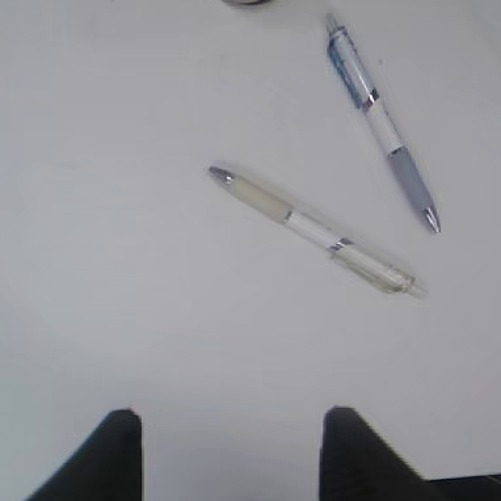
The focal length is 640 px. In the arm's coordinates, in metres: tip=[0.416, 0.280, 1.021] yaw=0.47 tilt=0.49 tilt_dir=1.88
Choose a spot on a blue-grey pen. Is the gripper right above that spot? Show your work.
Blue-grey pen: at (344, 57)
Spot straight below the gripper: (187, 390)
Gap right in the image ≈ 0.091 m
Gap up in the image ≈ 0.199 m
Image right, in the arm's axes = (cos(yaw), sin(yaw)) = (cos(0.47), sin(0.47)) = (0.892, 0.453)
Image up, in the arm's axes = (-sin(yaw), cos(yaw)) = (-0.453, 0.892)
Move = gap right * image right + gap up * image up = 0.091 * (0.892, 0.453) + 0.199 * (-0.453, 0.892) = (-0.009, 0.219) m
New position = tip + move = (0.416, 0.280) + (-0.009, 0.219) = (0.407, 0.499) m
Distance to move = sqrt((-0.009)^2 + 0.219^2) = 0.219 m
Lined up (within 0.02 m)? 0.219 >= 0.02, so no
